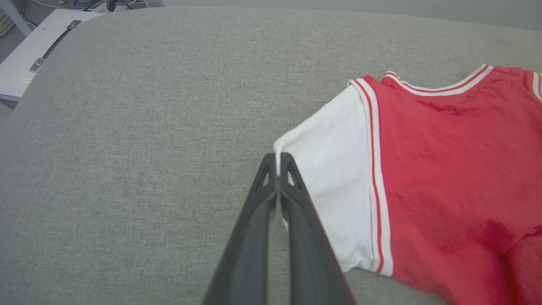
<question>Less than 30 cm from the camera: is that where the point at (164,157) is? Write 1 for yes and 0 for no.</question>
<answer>1</answer>
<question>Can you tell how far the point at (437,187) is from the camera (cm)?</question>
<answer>18.9 cm</answer>
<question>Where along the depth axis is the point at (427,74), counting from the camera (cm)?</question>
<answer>25.3 cm</answer>
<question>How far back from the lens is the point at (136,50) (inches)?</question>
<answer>10.4 in</answer>
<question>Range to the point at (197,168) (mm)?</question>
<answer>195 mm</answer>
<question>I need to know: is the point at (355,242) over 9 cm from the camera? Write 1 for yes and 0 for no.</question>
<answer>1</answer>
